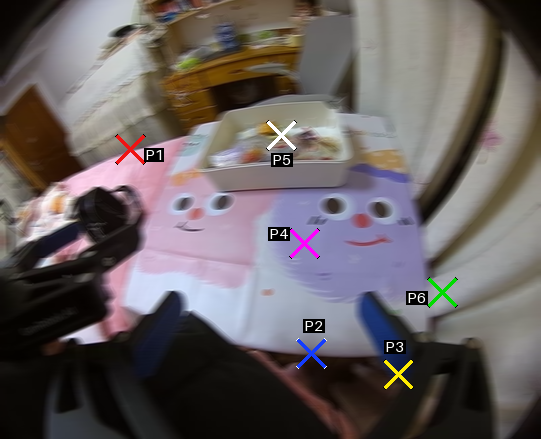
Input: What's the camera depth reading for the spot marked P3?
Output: 0.061 meters
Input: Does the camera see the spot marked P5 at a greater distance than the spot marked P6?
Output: yes
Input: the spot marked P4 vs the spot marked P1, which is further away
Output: the spot marked P1
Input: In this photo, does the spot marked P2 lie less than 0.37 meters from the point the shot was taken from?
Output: yes
